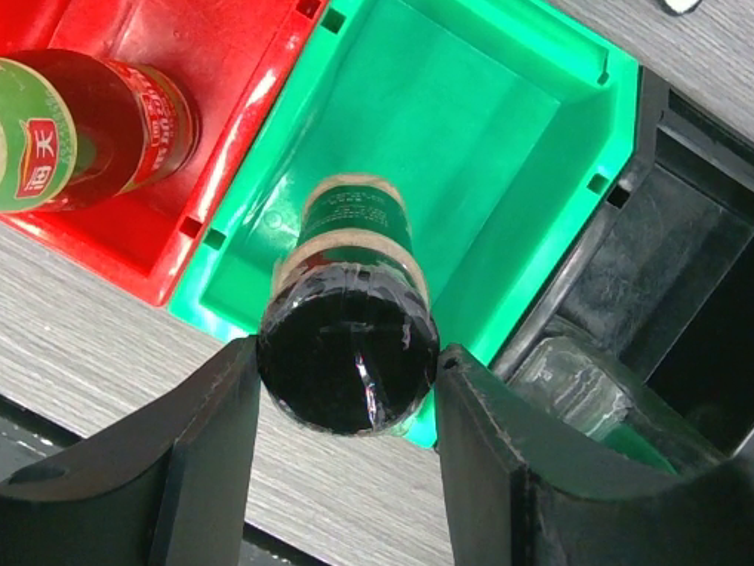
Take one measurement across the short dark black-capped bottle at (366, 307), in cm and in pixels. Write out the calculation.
True size ≈ 3.4 cm
Edges: (275, 292), (431, 318)
Apparent size = √((431 − 275)² + (318 − 292)²) = 158 px
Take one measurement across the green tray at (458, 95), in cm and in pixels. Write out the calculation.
True size ≈ 12.0 cm
Edges: (275, 103), (553, 268)
Apparent size = √((553 − 275)² + (268 − 103)²) = 323 px
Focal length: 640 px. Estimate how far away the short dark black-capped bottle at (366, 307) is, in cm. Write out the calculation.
Distance from the camera = focal length × true size ÷ apparent size = 640 × 3.4 ÷ 158 = 13.8 cm
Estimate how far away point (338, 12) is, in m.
0.221
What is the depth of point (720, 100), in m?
0.305
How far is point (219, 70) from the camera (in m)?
0.295
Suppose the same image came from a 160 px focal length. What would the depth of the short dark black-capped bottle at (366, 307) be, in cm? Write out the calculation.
Distance from the camera = focal length × true size ÷ apparent size = 160 × 3.4 ÷ 158 = 3.4 cm
